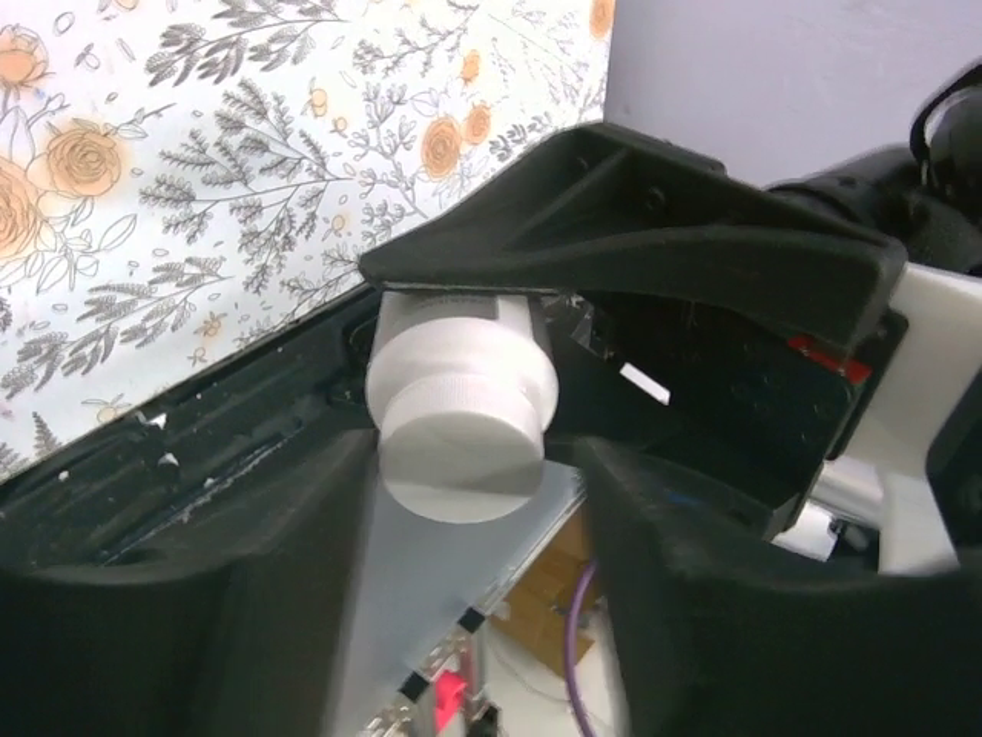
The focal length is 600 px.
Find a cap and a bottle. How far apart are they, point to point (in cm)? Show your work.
Cap: pixel (462, 452), depth ≈ 13.7 cm
Bottle: pixel (462, 384), depth ≈ 13.3 cm
Offset in the image plane ≈ 1.5 cm
Depth offset = 13.7 - 13.3 = 0.4 cm
Distance = √(offset in the image plane² + depth offset²) = √(1.5² + 0.4²) = 1.6 cm
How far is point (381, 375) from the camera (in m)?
0.146
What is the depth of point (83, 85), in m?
0.227
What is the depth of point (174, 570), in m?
0.064
